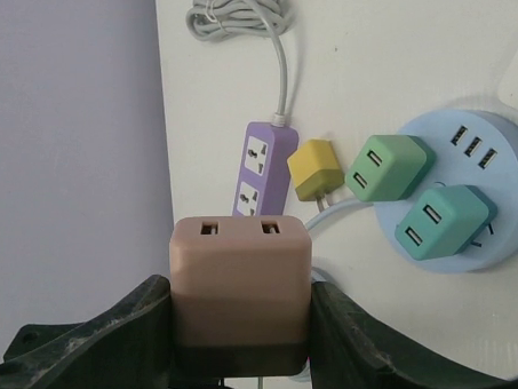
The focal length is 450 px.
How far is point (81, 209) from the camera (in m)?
0.674
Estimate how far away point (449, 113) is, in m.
0.280
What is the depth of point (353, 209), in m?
0.391
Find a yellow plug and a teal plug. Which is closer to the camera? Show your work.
Yellow plug: at (317, 175), depth ≈ 38.7 cm
Teal plug: at (447, 217), depth ≈ 24.0 cm
Comparison: 24.0 < 38.7
Answer: teal plug
